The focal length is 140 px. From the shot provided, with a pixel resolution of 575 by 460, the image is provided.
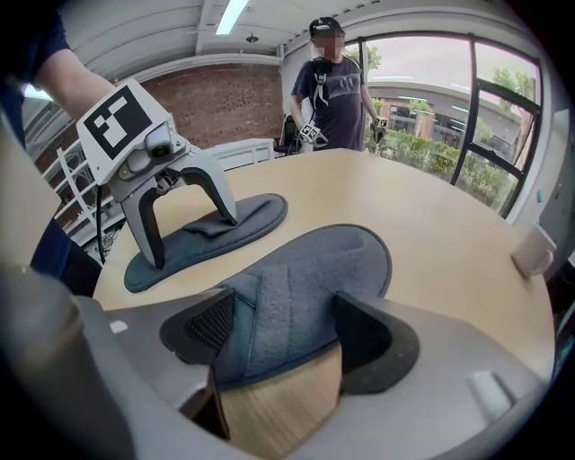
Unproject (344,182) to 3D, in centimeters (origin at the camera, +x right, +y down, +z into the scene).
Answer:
(12.9, -9.4, 27.8)

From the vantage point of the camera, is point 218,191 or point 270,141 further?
point 270,141

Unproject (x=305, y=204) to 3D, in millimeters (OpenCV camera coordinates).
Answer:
(30, -33, 213)

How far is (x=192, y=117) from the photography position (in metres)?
1.93

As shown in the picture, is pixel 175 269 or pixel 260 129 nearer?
pixel 175 269

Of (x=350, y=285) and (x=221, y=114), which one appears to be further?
(x=221, y=114)

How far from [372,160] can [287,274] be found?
596 millimetres

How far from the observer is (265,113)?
2.66 metres

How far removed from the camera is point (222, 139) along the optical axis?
2521 mm

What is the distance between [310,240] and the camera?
11.9 centimetres

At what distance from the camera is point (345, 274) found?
0.10 meters

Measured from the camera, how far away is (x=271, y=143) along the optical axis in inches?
52.25

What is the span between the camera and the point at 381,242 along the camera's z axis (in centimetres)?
11.6

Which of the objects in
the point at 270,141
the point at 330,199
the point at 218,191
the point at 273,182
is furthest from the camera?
the point at 270,141

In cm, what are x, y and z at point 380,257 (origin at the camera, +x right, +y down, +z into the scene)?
(8.3, 2.9, 10.3)

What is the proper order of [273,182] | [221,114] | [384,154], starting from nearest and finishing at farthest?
[273,182] < [384,154] < [221,114]

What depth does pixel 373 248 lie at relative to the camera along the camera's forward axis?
10.8 centimetres

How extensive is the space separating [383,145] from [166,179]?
267.1 cm

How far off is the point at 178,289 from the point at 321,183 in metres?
0.29

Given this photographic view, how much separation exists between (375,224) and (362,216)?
0.073 feet

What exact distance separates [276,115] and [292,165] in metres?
3.54

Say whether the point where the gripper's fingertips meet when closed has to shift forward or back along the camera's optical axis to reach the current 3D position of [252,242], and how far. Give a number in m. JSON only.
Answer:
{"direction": "forward", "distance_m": 0.049}

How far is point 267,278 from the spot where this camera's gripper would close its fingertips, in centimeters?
1.6

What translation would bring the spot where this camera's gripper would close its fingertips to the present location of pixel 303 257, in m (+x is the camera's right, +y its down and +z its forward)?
(0.021, -0.026, 0.002)

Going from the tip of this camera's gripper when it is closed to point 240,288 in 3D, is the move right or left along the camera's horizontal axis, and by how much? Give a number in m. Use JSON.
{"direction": "left", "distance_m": 0.028}

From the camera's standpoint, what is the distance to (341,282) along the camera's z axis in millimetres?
92
